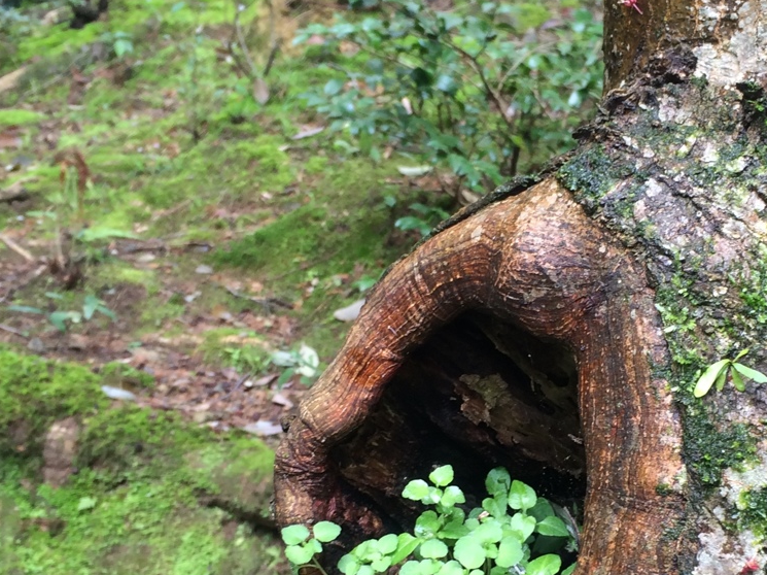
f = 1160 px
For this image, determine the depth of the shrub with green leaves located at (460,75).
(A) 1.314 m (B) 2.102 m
B
